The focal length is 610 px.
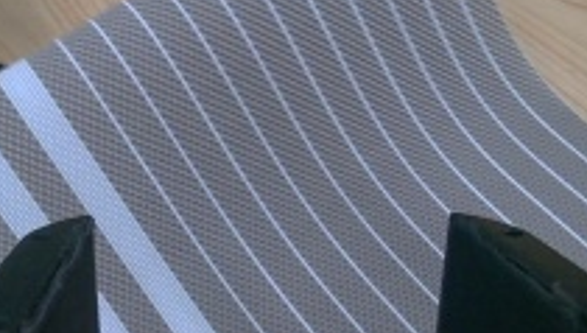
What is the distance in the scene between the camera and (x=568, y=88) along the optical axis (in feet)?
0.822

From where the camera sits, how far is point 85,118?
7.83 inches

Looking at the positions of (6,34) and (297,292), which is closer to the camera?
(297,292)

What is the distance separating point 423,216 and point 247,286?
67 millimetres

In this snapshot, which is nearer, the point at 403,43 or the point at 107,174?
the point at 107,174

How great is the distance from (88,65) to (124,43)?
0.015 m

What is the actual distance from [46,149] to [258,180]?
74 mm

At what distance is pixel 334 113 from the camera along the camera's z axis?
0.759ft

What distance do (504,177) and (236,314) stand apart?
0.356ft

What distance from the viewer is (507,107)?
0.801ft

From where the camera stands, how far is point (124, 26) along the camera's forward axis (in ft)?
0.673

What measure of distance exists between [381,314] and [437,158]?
6.3cm

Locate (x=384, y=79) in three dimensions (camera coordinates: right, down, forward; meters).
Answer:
(0.033, -0.032, 0.239)

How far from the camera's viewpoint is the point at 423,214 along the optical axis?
221 mm

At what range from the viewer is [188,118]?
0.707 feet

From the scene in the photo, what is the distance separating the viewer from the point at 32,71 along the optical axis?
0.191m

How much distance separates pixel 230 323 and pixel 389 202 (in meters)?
0.071

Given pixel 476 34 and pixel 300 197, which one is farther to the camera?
pixel 476 34

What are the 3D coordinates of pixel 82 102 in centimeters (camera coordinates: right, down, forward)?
(-7.1, -2.2, 19.8)

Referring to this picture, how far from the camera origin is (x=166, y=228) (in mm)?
208

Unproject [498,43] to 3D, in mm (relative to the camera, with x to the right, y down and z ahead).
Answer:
(80, -48, 257)
